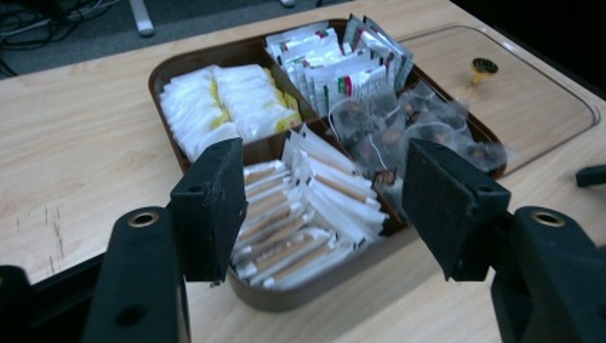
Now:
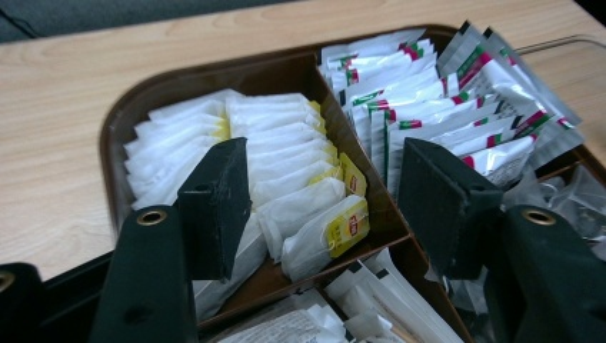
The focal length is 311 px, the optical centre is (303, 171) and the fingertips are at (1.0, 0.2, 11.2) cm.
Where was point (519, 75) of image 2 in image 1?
[380, 37]
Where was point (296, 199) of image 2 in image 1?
[258, 115]
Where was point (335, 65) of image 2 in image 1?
[275, 46]
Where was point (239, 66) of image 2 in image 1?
[218, 50]
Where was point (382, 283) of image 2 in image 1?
[306, 140]
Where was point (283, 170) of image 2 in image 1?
[249, 101]
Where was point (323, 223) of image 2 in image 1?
[274, 124]
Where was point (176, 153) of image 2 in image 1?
[188, 97]
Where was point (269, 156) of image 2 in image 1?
[240, 95]
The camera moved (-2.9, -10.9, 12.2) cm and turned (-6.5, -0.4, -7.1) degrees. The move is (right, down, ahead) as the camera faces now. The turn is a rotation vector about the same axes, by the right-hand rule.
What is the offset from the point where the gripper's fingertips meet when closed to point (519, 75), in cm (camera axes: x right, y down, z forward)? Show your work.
Same point in image 1: (380, 37)
Lens distortion: small
Without the rotation = (380, 37) rotated by (6.5, 0.4, 7.1) degrees = (406, 4)
Shift in x = 406 - 519 = -113 px
Pixels from centre = 406 - 303 = 103 px
Depth = (focal length · move right - pixels from centre · move ahead) / shift = (311 · (-2.9) - 103 · 12.2) / (-113) = (-901.9 - 1256.6) / (-113) = -2158.5 / (-113) = 19.1 cm
Right of the camera ≈ 13.4 cm
Down from the camera ≈ -6.0 cm
Offset = (right, down, depth) - fingertips = (13.4, -6.0, 19.1) - (1.0, 0.2, 11.2) = (12.4, -6.2, 7.9) cm
Would the fingertips close on that exact spot? no
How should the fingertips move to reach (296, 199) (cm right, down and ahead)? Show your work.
Same point in image 1: (258, 115)
Lens distortion: small
Without the rotation = (258, 115) rotated by (6.5, 0.4, 7.1) degrees = (269, 73)
Shift in y = 73 - 199 = -126 px
Pixels from centre = 73 - 171 = -98 px
Depth = (focal length · move down - pixels from centre · move ahead) / shift = (311 · (-10.9) - (-98) · 12.2) / (-126) = (-3389.9 - (-1195.6)) / (-126) = -2194.3 / (-126) = 17.4 cm
Right of the camera = (x - centre x) · depth / focal length = (296 - 303) · 17.4 / 311 = -0.4 cm
Down from the camera = (y - centre y) · depth / focal length = (199 - 171) · 17.4 / 311 = 1.6 cm
Offset = (right, down, depth) - fingertips = (-0.4, 1.6, 17.4) - (1.0, 0.2, 11.2) = (-1.4, 1.4, 6.2) cm
Would the fingertips close on that exact spot? no
